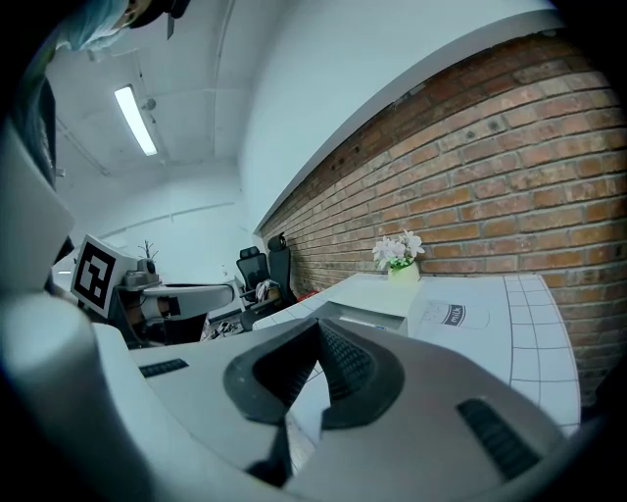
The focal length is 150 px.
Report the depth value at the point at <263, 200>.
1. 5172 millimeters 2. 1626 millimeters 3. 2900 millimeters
2
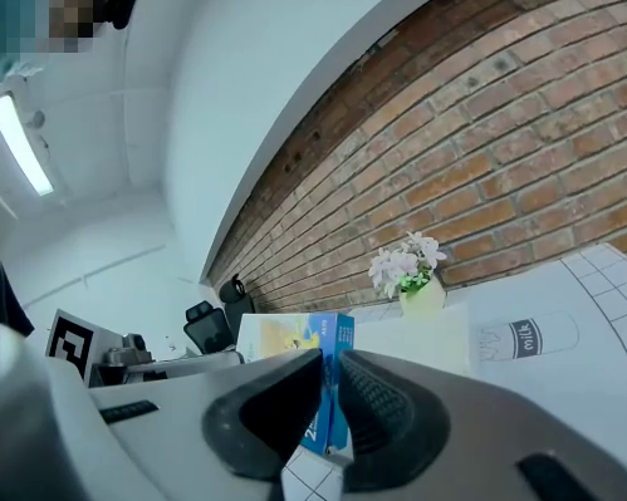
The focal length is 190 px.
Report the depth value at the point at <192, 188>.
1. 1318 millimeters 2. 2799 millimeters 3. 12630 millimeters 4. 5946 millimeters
1
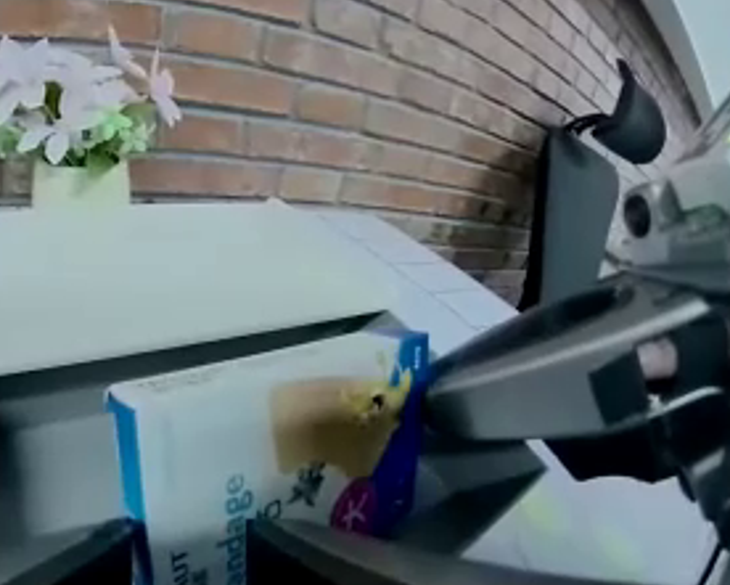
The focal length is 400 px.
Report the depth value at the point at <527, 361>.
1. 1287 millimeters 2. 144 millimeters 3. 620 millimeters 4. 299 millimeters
2
